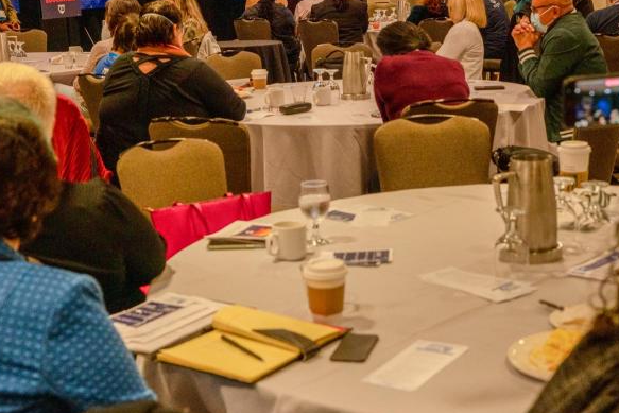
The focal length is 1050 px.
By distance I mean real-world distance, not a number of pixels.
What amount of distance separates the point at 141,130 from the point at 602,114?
3140mm

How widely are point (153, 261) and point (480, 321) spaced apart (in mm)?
853

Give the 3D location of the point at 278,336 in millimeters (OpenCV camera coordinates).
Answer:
(-64, 270, 2215)

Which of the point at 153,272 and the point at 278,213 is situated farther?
the point at 278,213

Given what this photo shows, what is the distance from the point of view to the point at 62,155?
408 cm

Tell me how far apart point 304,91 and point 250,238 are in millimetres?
3618

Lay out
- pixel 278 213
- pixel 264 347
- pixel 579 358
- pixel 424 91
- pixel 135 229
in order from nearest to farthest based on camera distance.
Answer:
pixel 579 358 < pixel 264 347 < pixel 135 229 < pixel 278 213 < pixel 424 91

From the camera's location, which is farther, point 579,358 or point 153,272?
point 153,272

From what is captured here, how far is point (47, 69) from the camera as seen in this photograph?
8095 millimetres

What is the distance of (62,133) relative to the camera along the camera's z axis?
4069 mm

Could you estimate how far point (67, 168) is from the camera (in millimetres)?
4086

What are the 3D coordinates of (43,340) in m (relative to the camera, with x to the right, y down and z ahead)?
(-0.44, 0.22, 1.78)

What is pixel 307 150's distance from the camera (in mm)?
5386

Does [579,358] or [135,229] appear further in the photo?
[135,229]

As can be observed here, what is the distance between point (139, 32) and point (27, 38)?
5.36m

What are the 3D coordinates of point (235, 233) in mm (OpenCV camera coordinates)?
(-217, 77, 3098)

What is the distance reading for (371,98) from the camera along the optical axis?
244 inches

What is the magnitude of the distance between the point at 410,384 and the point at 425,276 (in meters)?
0.65

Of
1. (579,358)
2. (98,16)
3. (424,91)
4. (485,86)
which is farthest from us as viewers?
(98,16)

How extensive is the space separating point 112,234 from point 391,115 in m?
2.82

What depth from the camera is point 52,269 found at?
1835 mm

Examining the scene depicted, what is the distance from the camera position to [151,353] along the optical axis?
2248mm

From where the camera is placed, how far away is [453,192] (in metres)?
3.54
